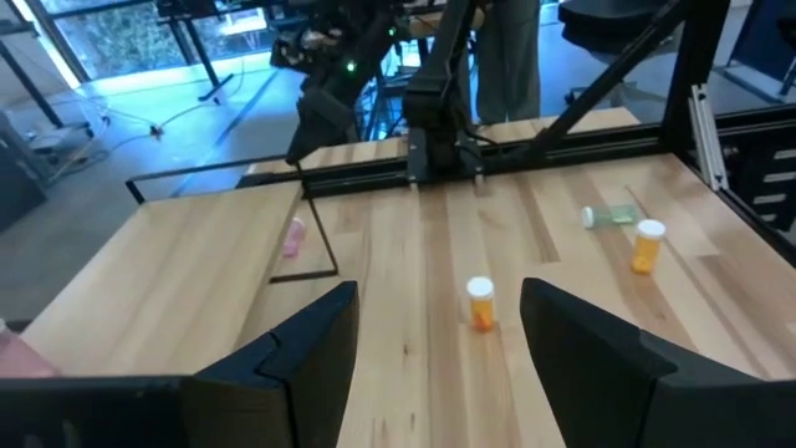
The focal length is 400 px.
> Say whether the arm needs to shift left or right to align with the orange bottle @ (x=479, y=285).
right
> My fingers vs the pink bottle @ (x=23, y=365): how far apart, left to right?
left: 25.8 centimeters
> Along the line the hand is pointing, how far ahead of the fingertips does the pink bottle @ (x=23, y=365) lie?
11.7 centimeters
> How far does the TCP still need to travel forward to reach the level of the orange bottle @ (x=479, y=285)?
26.7 centimeters
